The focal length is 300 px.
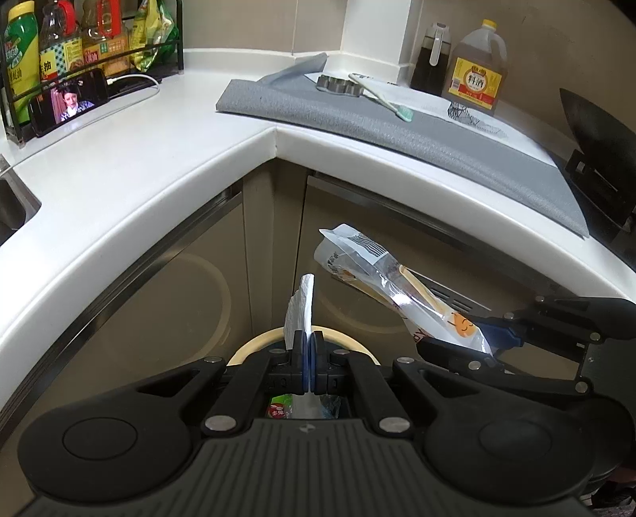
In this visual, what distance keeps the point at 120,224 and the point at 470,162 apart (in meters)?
0.340

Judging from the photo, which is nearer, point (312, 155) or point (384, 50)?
point (312, 155)

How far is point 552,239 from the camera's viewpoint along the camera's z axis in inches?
9.28

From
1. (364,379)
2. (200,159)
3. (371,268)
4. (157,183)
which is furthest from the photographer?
(200,159)

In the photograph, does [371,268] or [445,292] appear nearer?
[371,268]

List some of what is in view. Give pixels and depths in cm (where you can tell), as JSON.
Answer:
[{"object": "brown bottle", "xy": [477, 75], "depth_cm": 50.6}, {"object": "grey mat", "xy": [397, 131], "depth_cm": 29.2}, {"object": "white L-shaped counter", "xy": [131, 167], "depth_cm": 23.9}, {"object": "toothbrush", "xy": [381, 99], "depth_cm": 41.5}, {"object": "white paper tissue", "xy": [301, 302]}]

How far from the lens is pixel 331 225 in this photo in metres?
0.396

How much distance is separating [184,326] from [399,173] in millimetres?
299

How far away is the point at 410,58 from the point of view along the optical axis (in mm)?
593

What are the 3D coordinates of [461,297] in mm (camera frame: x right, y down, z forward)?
(200, 42, 358)

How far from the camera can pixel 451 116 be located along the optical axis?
17.61 inches

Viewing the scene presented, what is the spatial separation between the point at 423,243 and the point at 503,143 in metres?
0.268

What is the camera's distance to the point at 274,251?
48.7 cm

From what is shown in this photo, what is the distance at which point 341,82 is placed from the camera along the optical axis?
1.436 feet

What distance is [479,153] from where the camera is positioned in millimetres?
323

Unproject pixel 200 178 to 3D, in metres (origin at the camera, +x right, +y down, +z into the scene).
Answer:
(-0.098, -0.077, 0.242)

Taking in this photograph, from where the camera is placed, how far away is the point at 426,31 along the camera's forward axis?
1.701ft

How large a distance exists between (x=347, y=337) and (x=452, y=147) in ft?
1.170
